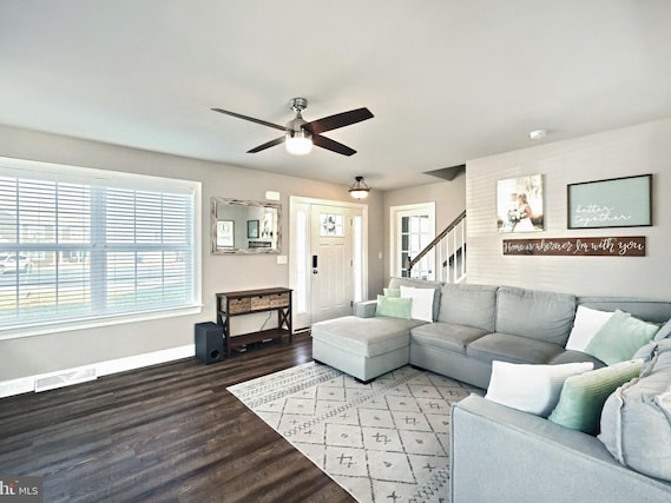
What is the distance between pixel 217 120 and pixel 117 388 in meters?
2.79

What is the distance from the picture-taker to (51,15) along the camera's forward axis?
1.63 metres

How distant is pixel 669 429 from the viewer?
1007 millimetres

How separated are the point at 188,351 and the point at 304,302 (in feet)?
6.29

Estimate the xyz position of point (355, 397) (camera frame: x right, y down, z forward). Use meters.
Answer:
(0.19, 1.35, 3.04)

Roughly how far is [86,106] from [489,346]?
403 cm

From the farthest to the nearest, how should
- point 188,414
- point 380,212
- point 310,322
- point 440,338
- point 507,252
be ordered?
point 380,212, point 310,322, point 507,252, point 440,338, point 188,414

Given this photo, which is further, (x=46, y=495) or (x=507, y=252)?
(x=507, y=252)

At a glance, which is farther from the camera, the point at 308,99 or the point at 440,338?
the point at 440,338

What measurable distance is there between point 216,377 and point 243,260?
5.61ft

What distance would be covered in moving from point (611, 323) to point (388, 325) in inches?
77.8

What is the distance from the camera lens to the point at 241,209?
15.4ft

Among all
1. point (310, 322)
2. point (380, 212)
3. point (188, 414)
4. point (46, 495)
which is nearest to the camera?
point (46, 495)

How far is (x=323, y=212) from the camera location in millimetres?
5690

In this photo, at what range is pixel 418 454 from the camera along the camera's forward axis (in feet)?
7.24

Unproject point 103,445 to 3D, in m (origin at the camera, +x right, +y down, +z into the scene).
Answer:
(-1.64, 1.38, 2.34)

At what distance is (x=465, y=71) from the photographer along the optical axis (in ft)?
6.97

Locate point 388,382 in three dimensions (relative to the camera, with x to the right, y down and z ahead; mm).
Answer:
(543, 1335, 3344)

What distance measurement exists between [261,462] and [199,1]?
2.62 meters

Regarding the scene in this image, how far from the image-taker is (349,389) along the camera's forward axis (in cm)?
321

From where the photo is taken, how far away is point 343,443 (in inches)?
92.2

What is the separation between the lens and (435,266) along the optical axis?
552cm

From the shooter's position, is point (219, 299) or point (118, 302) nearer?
point (118, 302)
